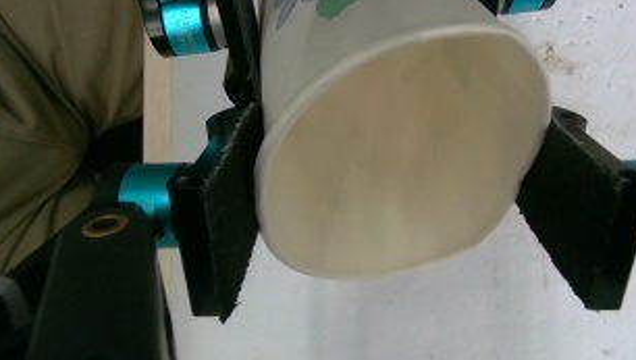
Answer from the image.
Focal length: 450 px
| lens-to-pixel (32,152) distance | 12.3 inches |
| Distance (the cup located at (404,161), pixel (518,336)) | 5.2 inches |
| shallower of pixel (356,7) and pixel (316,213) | Pixel (356,7) |
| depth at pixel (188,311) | 7.9 inches |
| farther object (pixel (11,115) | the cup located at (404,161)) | Pixel (11,115) |
